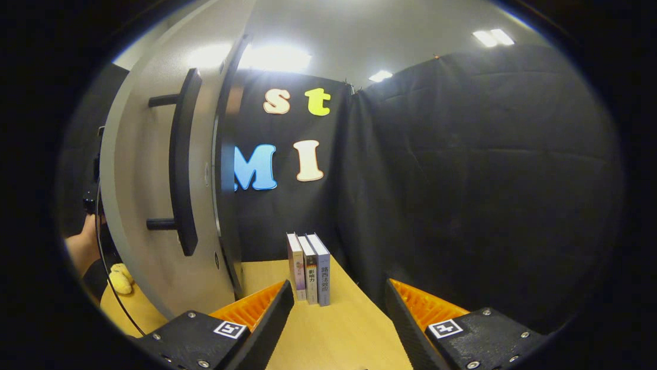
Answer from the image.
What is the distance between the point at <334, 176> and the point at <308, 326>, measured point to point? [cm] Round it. 91
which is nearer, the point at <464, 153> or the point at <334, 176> point at <464, 153>
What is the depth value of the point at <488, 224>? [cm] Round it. 47
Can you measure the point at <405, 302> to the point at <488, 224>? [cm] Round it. 64
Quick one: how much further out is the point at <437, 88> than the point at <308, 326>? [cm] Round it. 31
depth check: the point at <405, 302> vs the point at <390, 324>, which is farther point at <390, 324>
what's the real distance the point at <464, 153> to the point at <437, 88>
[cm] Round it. 41
